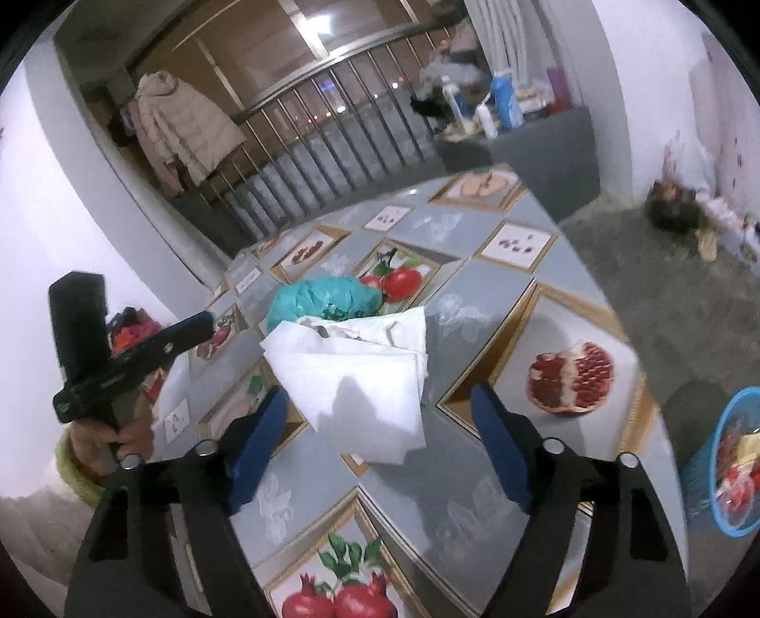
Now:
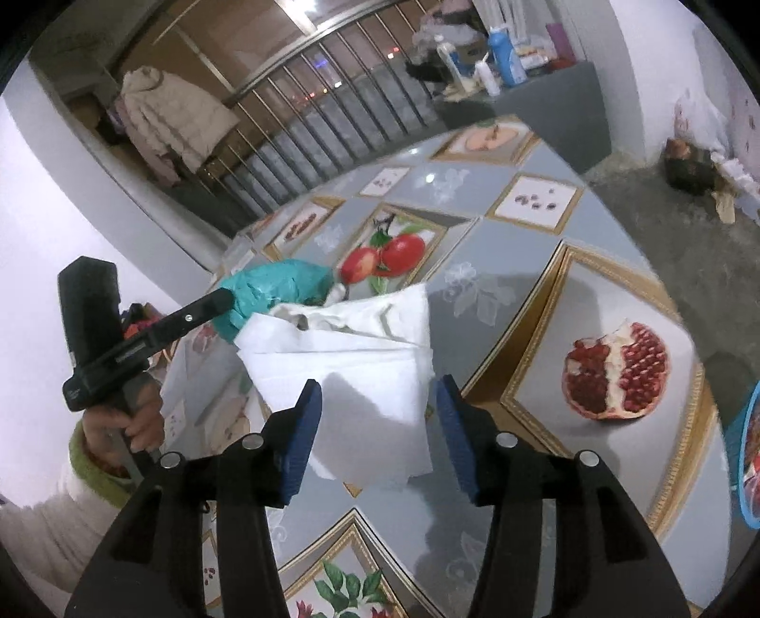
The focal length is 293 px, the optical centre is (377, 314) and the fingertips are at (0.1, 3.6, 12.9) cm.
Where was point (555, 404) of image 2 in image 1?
[520, 401]
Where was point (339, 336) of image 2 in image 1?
[354, 343]
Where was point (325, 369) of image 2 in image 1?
[342, 367]
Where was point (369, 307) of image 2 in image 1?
[377, 323]
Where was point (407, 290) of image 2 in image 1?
[409, 311]
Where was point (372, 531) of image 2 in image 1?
[373, 504]
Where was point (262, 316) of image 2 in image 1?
[291, 324]
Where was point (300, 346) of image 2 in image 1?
[323, 349]
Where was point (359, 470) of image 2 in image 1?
[364, 453]
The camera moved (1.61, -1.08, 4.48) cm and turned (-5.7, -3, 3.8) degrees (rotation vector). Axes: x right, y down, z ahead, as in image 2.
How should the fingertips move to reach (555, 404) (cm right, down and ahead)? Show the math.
In image 1: (520, 401)
Lens distortion: too large to triangulate
Depth by eye ≈ 11.5 cm
Right of the camera ≈ 8.4 cm
Down from the camera ≈ 4.3 cm
From the fingertips = (right, down, depth) - fingertips = (8.4, 4.3, 11.5) - (0.1, 3.6, 12.9) = (8.3, 0.7, -1.4) cm
Would the fingertips close on that exact spot? no
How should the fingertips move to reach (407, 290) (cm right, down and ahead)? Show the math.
In image 1: (409, 311)
Lens distortion: small
With the camera's turn undone = (409, 311) rotated by (5.7, 3, -3.8) degrees = (424, 279)
Parallax in x = 424 - 407 = 17 px
Pixels from centre = 424 - 377 = 47 px
Depth = (focal length × move right - pixels from centre × move ahead) / parallax = (293 × 1.61 - 47 × 4.48) / 17 = (471.73 - 210.56) / 17 = 261.17 / 17 = 15.4 cm
Right of the camera = (x - centre x) × depth / focal length = (407 - 377) × 15.4 / 293 = 1.6 cm
Down from the camera = (y - centre y) × depth / focal length = (290 - 314) × 15.4 / 293 = -1.3 cm
From the fingertips = (right, down, depth) - fingertips = (1.6, -1.3, 15.4) - (0.1, 3.6, 12.9) = (1.5, -4.9, 2.5) cm
Would the fingertips close on that exact spot? no
